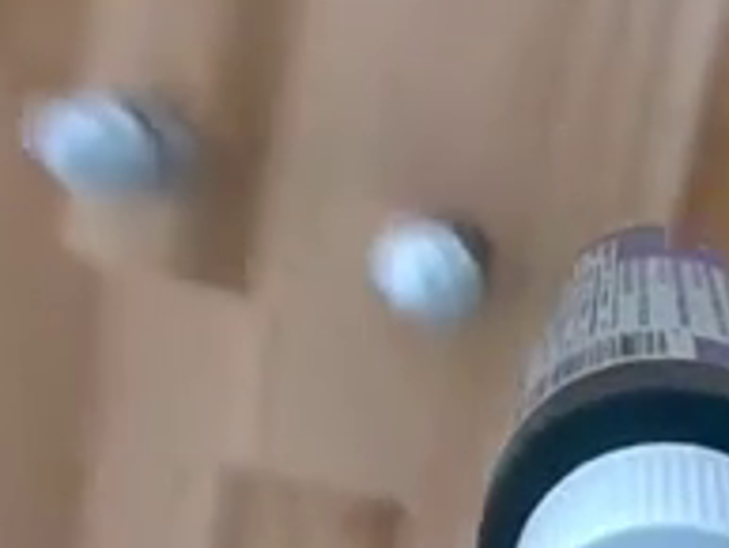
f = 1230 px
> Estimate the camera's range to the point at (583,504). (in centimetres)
9.3
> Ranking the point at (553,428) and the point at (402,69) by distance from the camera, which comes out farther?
point at (402,69)
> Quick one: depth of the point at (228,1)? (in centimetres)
28.6
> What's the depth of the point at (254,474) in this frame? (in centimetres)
29.4
